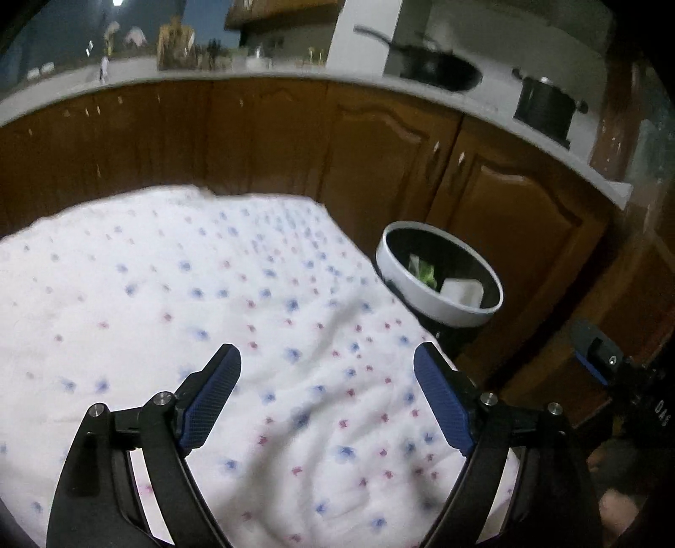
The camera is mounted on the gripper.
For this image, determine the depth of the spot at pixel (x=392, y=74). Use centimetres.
80.0 cm
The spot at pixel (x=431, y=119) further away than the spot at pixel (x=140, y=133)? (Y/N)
N
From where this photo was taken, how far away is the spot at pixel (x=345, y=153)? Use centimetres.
76.7 cm
